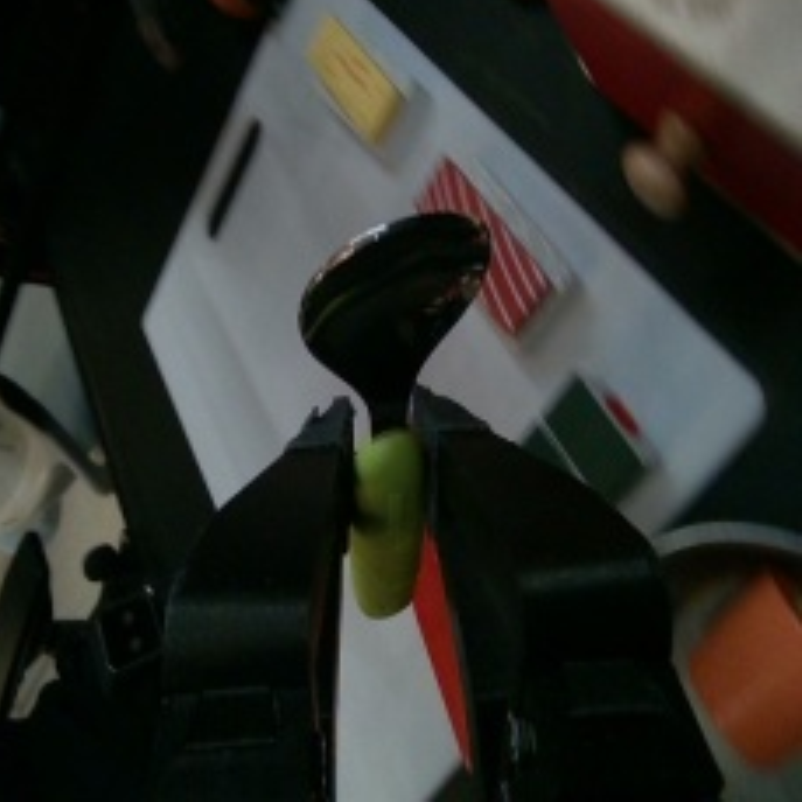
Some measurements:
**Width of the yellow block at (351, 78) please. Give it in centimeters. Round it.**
About 3 centimeters

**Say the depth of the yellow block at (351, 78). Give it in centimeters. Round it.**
About 30 centimeters

